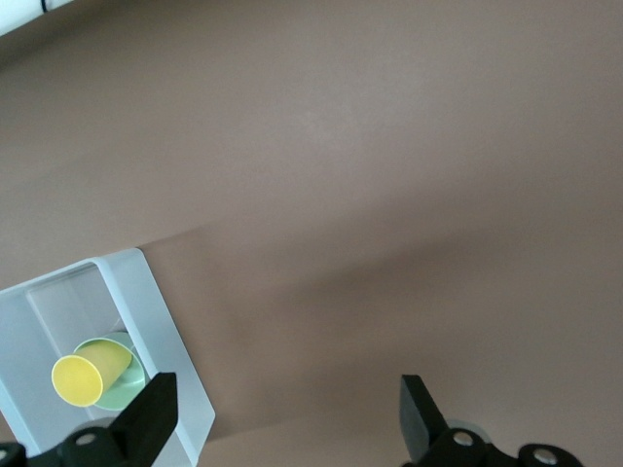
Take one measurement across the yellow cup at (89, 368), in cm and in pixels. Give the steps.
Actual size ~ 6.6 cm
Edges: (73, 354), (109, 386)
Size in the image = sqrt((109 - 73)**2 + (386 - 354)**2) = 48 px
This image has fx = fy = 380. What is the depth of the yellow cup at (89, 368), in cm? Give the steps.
Depth = focal length * actual size / size in the image = 380 * 6.6 / 48 = 52.2 cm
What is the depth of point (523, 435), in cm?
55.7
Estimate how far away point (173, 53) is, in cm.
49.4
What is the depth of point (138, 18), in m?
0.489
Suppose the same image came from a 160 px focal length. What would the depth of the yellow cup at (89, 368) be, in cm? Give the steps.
Depth = focal length * actual size / size in the image = 160 * 6.6 / 48 = 22.0 cm
